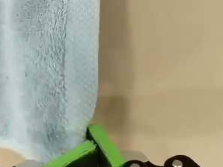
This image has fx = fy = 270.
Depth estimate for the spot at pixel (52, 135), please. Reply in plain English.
Maybe 6.2 inches.
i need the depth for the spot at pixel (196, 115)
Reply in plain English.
It's roughly 7.3 inches from the lens.
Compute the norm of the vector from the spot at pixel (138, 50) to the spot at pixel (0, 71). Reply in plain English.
Straight line: 3.4 inches.
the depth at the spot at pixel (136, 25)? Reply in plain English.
About 6.3 inches.
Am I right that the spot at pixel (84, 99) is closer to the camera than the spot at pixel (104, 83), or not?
yes
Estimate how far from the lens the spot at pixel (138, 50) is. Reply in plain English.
I'd say 6.5 inches.
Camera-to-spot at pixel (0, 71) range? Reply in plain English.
About 6.3 inches from the camera.
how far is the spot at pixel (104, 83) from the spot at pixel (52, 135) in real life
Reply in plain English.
Just about 1.8 inches.
